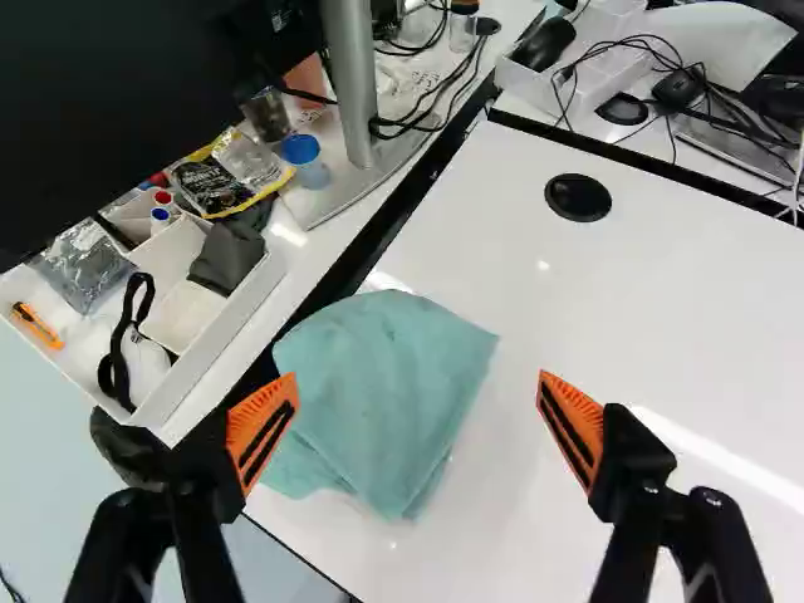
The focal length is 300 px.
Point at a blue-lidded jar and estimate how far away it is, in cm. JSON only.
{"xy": [299, 147], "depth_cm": 44.0}
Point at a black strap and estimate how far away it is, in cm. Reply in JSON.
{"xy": [113, 369], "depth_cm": 33.7}
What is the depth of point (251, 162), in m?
0.465
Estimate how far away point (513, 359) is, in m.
0.308
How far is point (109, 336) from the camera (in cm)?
36.7
